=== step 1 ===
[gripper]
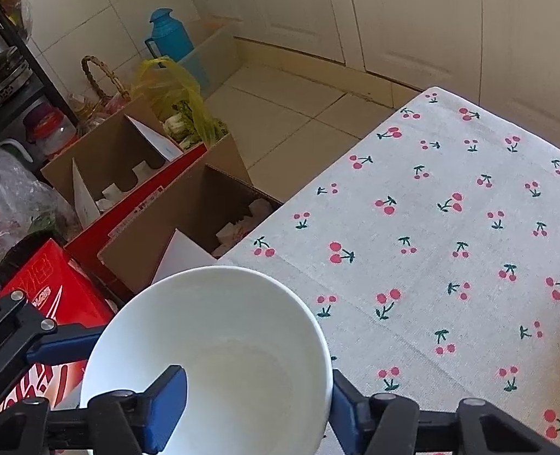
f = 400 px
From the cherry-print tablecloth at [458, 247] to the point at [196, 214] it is 0.531 m.
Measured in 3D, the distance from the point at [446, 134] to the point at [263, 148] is 0.965 m.
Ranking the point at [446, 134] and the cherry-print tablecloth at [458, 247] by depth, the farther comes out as the point at [446, 134].
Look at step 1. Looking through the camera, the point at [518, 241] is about 0.207 m away.
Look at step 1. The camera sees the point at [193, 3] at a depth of 1.520 m.
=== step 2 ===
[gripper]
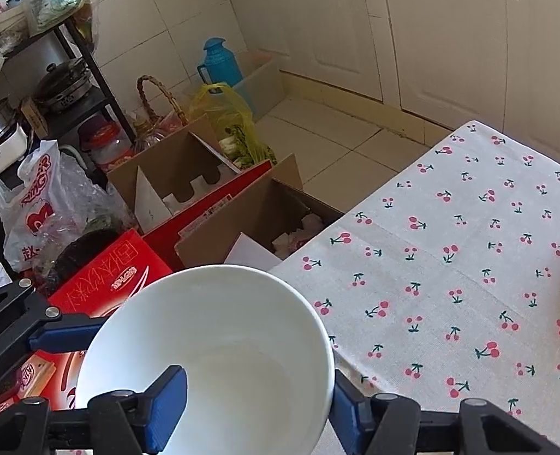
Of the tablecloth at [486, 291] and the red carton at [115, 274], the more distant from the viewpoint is the red carton.
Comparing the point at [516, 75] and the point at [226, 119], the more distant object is the point at [226, 119].
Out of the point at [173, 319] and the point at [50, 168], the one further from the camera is the point at [50, 168].
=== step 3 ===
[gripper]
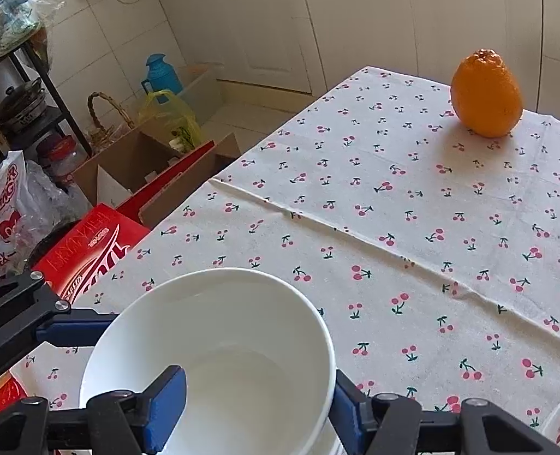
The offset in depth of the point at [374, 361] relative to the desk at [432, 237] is -0.063 m.
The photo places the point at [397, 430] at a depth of 0.074 m.
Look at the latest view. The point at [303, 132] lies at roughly 0.466 m from the camera.
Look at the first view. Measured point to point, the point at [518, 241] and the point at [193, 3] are 1.705 m apart.
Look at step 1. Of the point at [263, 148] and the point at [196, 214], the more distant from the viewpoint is the point at [263, 148].
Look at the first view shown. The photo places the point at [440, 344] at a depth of 0.185 m.
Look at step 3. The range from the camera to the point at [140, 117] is 1.328 m.
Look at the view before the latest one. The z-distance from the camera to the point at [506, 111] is 0.928 m.
